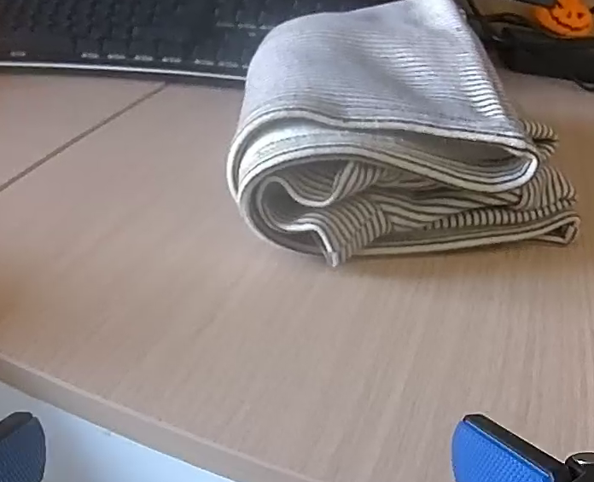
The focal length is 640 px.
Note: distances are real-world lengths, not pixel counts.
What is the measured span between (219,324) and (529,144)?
0.160 metres

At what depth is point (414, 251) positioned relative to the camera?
0.295 metres

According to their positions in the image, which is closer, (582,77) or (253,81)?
(253,81)

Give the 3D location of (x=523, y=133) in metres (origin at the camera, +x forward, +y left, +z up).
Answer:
(0.283, -0.106, 0.050)

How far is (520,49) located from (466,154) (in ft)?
1.122

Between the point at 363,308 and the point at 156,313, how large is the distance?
87 millimetres

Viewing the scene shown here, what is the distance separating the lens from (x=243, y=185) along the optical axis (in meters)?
0.270

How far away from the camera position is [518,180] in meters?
0.279

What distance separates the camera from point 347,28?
1.148ft

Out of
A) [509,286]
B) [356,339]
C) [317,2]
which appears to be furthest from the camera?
[317,2]

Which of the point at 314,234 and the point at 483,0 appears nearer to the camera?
the point at 314,234

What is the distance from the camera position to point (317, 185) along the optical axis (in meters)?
0.269

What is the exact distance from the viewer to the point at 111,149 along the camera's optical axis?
15.11 inches

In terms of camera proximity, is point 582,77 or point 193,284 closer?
point 193,284

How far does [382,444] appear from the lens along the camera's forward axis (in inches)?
8.23

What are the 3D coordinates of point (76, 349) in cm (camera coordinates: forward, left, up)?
(23.8, 8.6, -4.2)

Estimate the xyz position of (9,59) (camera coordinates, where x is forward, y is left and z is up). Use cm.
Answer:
(49.9, 24.6, 16.0)

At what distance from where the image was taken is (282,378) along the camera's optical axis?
0.233 meters

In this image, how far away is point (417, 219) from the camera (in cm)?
29.0

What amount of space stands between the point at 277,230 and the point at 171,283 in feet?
0.170

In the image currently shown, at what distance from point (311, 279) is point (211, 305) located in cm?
4.7

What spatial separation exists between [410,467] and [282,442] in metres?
0.044

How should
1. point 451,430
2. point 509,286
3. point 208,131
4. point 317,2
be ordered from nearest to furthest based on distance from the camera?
point 451,430
point 509,286
point 208,131
point 317,2
